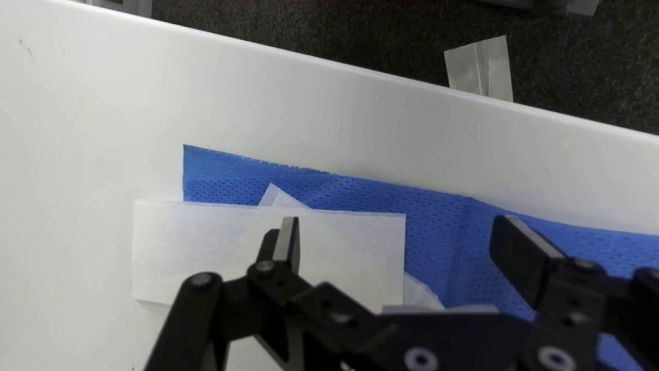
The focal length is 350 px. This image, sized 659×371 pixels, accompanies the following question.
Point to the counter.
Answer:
[77,155]

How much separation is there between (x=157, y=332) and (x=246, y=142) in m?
0.192

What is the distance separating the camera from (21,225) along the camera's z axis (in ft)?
1.107

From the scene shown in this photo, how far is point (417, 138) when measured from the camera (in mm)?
194

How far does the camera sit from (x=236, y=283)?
4.61 inches

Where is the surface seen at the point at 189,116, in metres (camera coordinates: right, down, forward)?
(-0.093, -0.048, 0.244)

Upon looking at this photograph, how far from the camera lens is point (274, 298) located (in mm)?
100

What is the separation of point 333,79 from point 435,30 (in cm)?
91.4

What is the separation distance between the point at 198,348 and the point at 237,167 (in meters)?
0.166

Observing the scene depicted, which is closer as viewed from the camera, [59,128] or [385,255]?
[385,255]

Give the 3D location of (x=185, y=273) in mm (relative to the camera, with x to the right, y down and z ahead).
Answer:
(-96, 61, 244)

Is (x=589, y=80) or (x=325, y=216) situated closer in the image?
(x=325, y=216)

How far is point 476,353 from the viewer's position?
7.5 cm

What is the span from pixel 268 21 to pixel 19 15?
3.129ft

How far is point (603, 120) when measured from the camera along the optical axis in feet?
2.949

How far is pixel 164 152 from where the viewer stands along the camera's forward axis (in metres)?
0.258

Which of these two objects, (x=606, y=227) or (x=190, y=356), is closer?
(x=190, y=356)

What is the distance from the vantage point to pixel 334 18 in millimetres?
1072
